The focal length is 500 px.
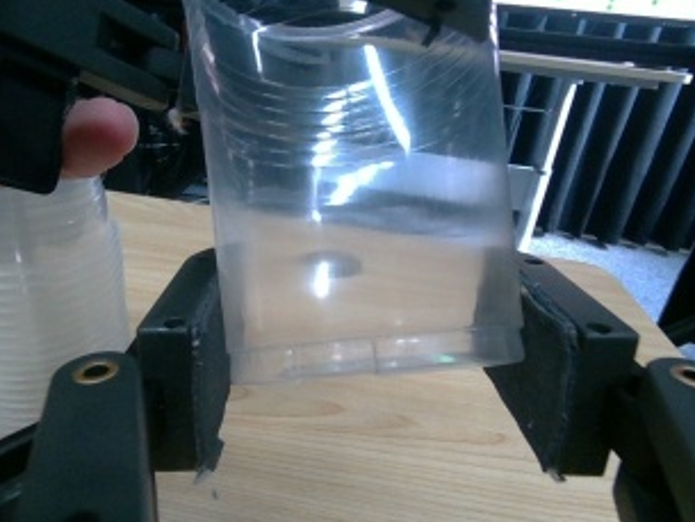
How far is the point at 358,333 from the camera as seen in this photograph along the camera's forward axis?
8.3 centimetres

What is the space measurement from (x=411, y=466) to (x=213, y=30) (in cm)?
20.9

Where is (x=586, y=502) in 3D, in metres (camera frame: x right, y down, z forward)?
(0.107, 0.109, 0.230)

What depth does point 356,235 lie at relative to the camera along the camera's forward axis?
84 millimetres

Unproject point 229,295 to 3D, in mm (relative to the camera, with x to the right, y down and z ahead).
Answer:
(-20, 6, 84)

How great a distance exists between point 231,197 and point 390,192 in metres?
0.027

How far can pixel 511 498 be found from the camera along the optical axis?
226 millimetres

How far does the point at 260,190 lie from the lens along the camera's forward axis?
8.3 centimetres

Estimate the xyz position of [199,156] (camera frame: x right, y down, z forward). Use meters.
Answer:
(-0.621, -0.439, 2.032)

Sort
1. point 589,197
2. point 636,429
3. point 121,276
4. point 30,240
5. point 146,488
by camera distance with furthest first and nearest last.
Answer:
point 589,197 > point 121,276 > point 30,240 > point 636,429 > point 146,488

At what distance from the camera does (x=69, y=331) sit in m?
0.188

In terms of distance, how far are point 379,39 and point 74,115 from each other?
2.80 inches

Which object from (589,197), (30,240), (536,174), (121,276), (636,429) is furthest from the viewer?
(589,197)

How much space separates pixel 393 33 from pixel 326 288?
0.044m

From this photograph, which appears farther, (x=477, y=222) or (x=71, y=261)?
(x=71, y=261)

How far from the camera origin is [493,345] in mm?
85

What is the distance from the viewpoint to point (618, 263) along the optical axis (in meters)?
2.023

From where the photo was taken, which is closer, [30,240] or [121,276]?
[30,240]

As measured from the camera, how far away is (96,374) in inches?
2.72

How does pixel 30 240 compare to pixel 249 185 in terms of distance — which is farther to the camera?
pixel 30 240

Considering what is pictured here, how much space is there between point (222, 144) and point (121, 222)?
1.281ft

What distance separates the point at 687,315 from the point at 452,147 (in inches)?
56.04

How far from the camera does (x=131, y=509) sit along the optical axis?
0.048m
